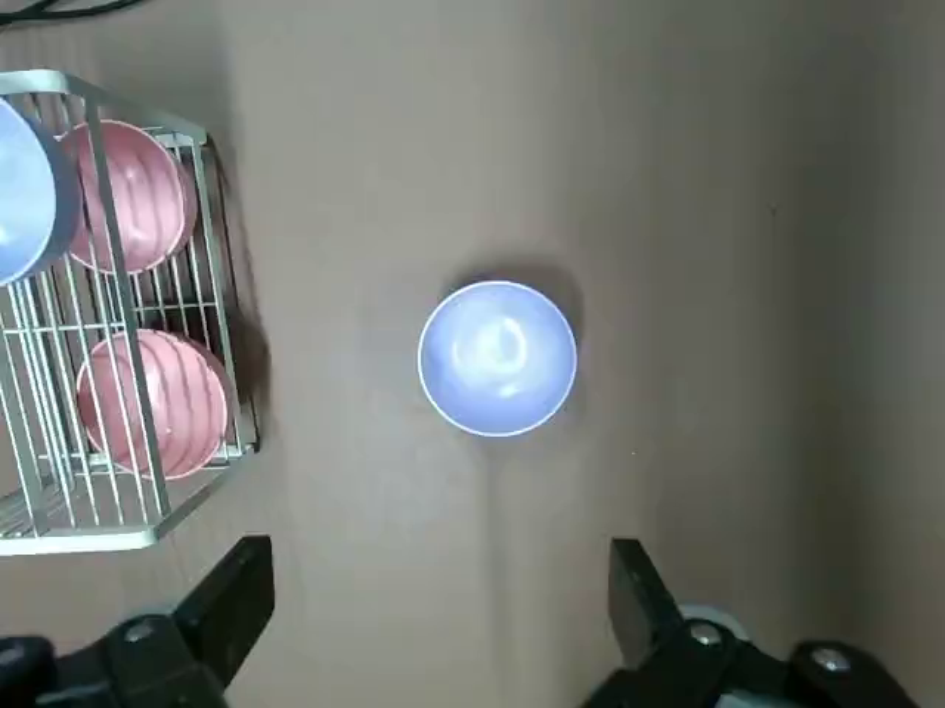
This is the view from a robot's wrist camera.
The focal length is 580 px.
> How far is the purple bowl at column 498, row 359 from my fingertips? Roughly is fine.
It's 0.38 metres.
